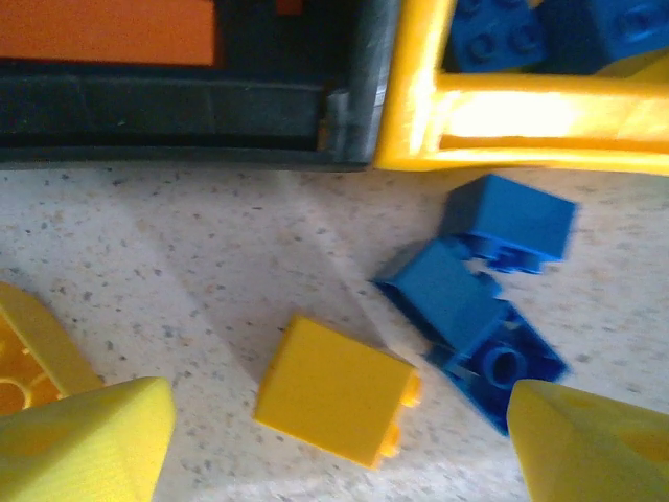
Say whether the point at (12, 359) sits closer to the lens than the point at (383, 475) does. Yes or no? Yes.
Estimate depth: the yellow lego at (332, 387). From where the picture was taken, the yellow lego at (332, 387) is about 11.8cm away.
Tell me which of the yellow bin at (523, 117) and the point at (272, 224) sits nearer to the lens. Of the two, the yellow bin at (523, 117) and the point at (272, 224), the one nearest the camera is the yellow bin at (523, 117).
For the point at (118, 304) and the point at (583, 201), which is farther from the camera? Between the point at (118, 304) and the point at (583, 201), the object deeper in the scene is the point at (583, 201).
